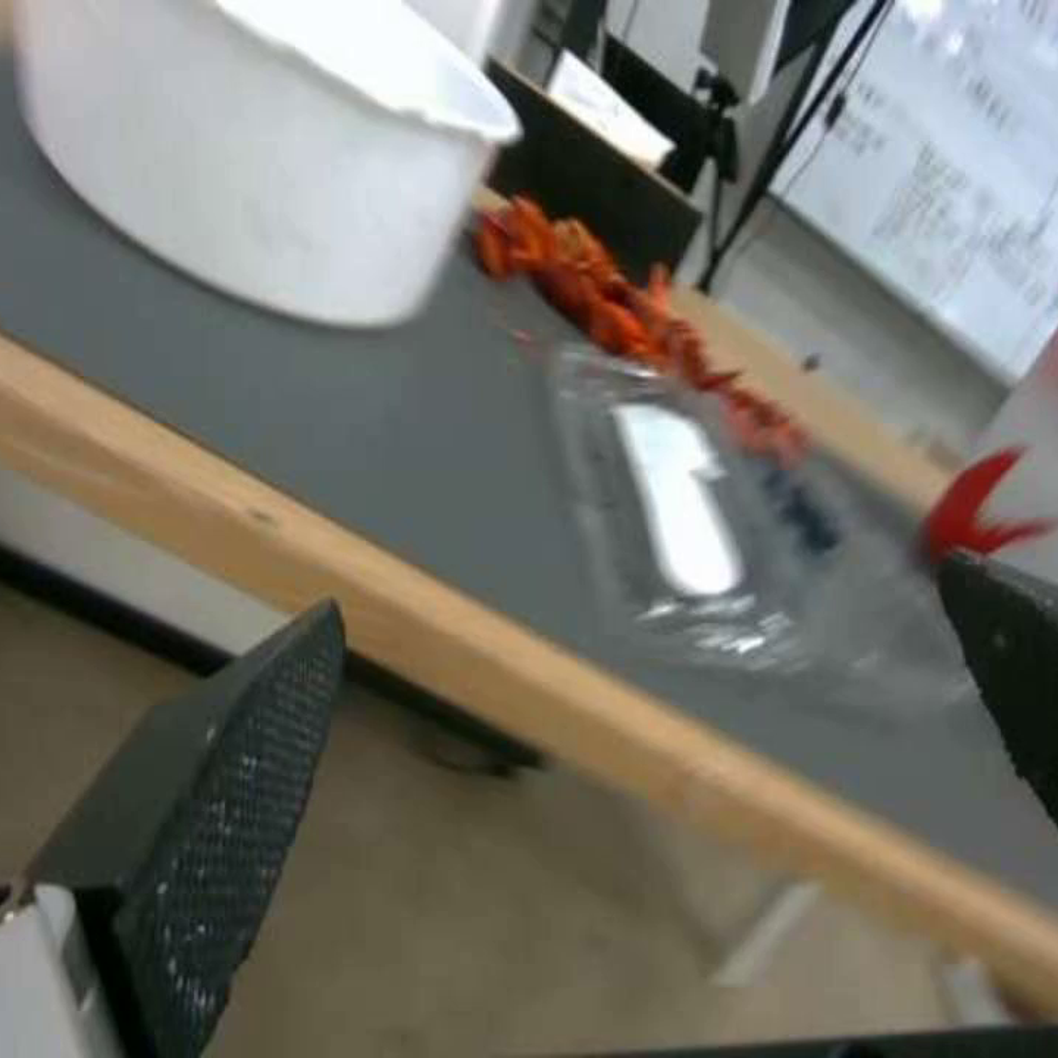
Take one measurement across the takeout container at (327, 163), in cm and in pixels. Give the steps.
True size: about 17.9 cm
Opposite edges: (52, 163), (487, 163)
Size in pixels = 487 - 52 = 435 px
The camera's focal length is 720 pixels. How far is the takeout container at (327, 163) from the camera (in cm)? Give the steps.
Distance = focal length * true size / size in pixels = 720 * 17.9 / 435 = 29.6 cm
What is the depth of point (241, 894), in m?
0.086
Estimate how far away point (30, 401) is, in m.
0.212
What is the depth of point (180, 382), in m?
0.251
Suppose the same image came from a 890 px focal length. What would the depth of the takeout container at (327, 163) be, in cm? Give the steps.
Distance = focal length * true size / size in pixels = 890 * 17.9 / 435 = 36.6 cm
